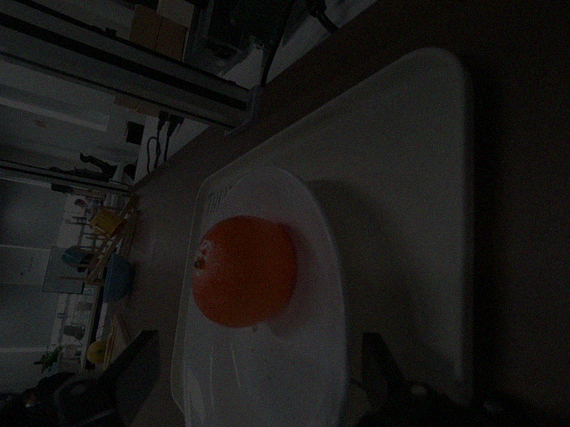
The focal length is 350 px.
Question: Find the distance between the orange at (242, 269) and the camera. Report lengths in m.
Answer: About 0.204m.

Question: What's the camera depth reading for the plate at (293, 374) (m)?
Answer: 0.212m.

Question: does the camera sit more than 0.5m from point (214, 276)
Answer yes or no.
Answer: No

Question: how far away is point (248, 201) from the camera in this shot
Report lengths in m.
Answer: I'd estimate 0.264m.

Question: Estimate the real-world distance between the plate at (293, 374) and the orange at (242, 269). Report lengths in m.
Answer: 0.073m or so.

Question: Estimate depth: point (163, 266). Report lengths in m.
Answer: About 0.617m.

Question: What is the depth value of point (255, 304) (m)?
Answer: Looks like 0.208m.

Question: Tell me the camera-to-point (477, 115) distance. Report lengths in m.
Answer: The camera is 0.147m from point (477, 115).

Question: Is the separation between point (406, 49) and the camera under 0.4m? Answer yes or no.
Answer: Yes

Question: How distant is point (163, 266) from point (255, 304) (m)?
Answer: Around 0.458m, point to point.

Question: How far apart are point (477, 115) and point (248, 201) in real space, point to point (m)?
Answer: Approximately 0.165m.

